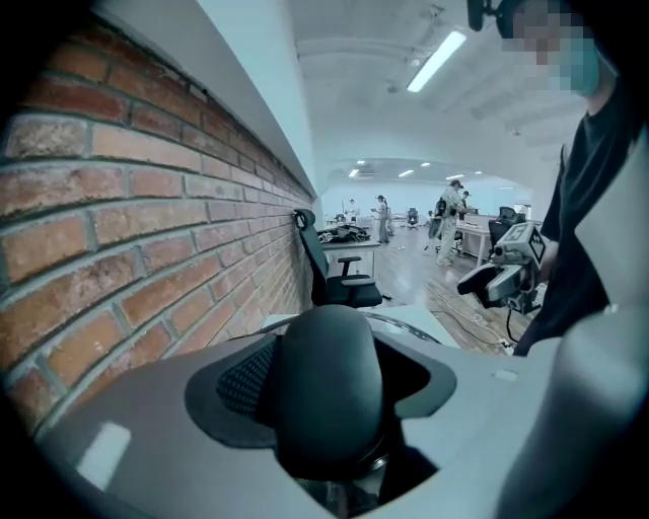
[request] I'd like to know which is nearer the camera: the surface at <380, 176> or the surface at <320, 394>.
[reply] the surface at <320, 394>
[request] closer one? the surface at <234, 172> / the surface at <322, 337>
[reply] the surface at <322, 337>
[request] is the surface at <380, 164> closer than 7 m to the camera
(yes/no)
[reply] yes
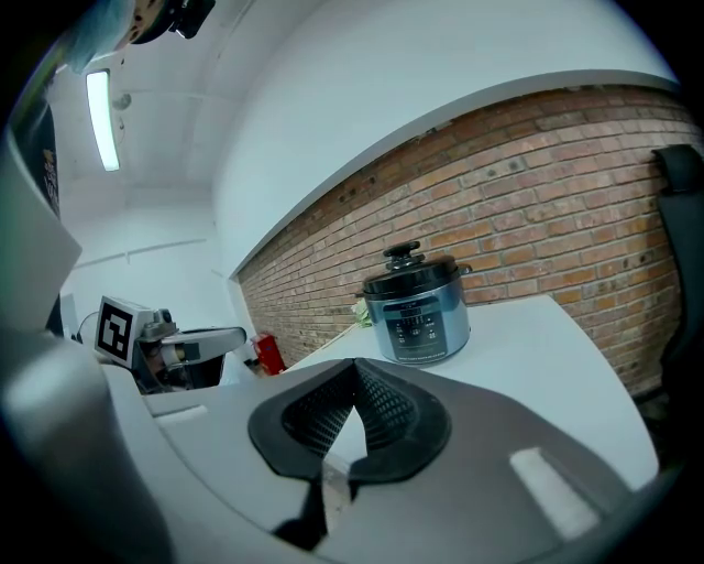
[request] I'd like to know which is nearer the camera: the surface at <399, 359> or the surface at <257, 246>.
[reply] the surface at <399, 359>
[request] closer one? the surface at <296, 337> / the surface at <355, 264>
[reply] the surface at <355, 264>
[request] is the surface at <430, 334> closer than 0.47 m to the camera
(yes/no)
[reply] yes
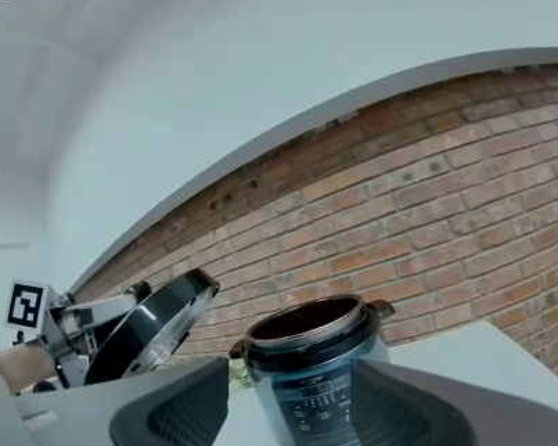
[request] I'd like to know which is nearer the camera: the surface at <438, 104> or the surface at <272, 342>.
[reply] the surface at <272, 342>
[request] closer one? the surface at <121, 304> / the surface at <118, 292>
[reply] the surface at <121, 304>
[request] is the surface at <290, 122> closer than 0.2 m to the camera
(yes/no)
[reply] no
